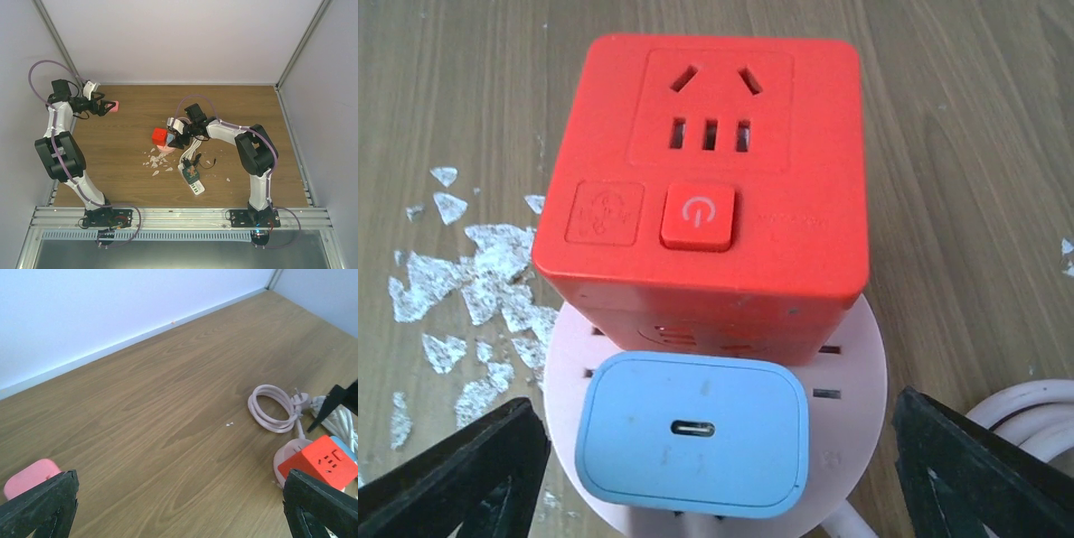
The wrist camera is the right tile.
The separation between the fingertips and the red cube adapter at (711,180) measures 52 millimetres.
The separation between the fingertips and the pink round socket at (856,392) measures 47 millimetres.
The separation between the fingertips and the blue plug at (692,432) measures 15 millimetres.
